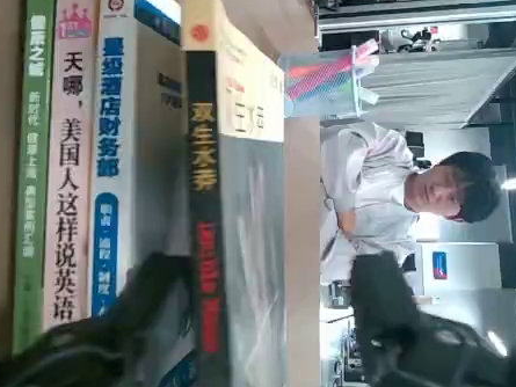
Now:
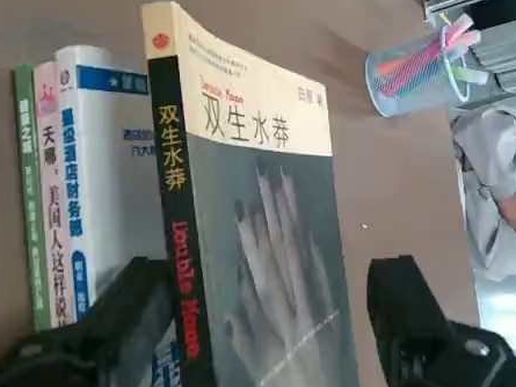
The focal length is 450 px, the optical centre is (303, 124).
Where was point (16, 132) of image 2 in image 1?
[20, 51]
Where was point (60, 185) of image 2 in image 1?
[86, 120]
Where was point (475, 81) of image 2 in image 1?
[367, 100]
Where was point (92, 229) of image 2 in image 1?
[132, 172]
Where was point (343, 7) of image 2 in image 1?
[268, 5]
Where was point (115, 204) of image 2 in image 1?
[147, 149]
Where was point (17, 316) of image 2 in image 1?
out of view
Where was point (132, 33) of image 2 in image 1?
out of view
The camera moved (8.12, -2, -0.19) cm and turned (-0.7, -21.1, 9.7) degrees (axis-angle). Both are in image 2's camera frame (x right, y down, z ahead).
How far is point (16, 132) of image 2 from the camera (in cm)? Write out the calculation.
In image 1: (20, 51)
Lens distortion: small
With the camera's turn undone = (20, 51) rotated by (0.7, 21.1, -9.7) degrees = (207, 85)
Disparity in x = 207 - 16 = 191 px
Pixels from centre = 207 - 303 = -96 px
Depth = (focal length * move right - pixels from centre * move ahead) / disparity = (450 * 8.12 - (-96) * (-0.19)) / 191 = (3654 - 18.24) / 191 = 3635.76 / 191 = 19.0 cm
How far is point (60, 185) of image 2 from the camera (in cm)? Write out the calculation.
In image 1: (86, 120)
Lens distortion: small
With the camera's turn undone = (86, 120) rotated by (0.7, 21.1, -9.7) degrees = (267, 135)
Disparity in x = 267 - 60 = 207 px
Pixels from centre = 267 - 303 = -36 px
Depth = (focal length * move right - pixels from centre * move ahead) / disparity = (450 * 8.12 - (-36) * (-0.19)) / 207 = (3654 - 6.84) / 207 = 3647.16 / 207 = 17.6 cm
